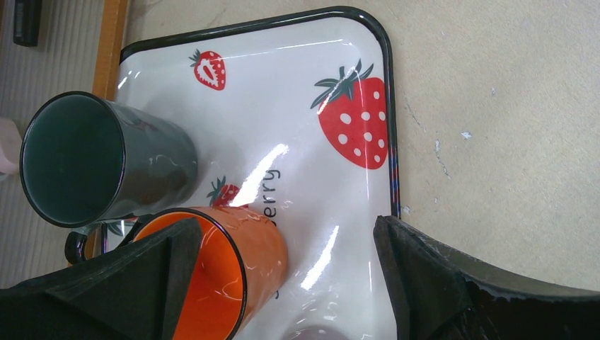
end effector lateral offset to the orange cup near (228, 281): left 2.2 in
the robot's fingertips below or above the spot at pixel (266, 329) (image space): above
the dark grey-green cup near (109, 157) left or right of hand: left
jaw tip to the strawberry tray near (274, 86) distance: 5.9 in
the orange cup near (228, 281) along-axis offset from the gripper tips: 0.8 in
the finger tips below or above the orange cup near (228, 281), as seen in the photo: above
